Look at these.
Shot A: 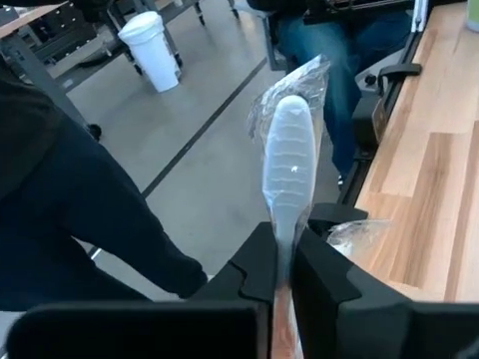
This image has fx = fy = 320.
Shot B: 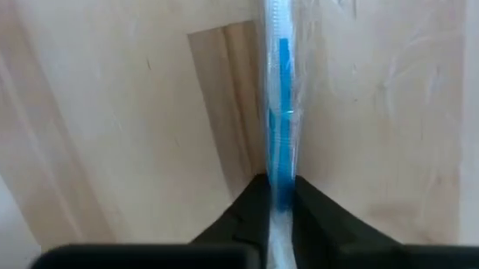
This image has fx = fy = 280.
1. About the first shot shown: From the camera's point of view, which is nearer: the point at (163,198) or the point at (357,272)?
point at (357,272)
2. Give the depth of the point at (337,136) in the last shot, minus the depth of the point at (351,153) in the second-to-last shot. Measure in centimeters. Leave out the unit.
-124.3
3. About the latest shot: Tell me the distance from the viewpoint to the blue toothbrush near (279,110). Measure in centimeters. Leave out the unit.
9.4
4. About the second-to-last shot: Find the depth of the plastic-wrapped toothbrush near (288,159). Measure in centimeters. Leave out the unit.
9.1
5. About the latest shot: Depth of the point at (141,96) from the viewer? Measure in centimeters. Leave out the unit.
10.1
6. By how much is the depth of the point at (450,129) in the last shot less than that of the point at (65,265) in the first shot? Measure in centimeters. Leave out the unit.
61.4
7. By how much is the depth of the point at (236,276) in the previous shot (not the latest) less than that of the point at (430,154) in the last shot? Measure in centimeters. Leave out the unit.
3.1
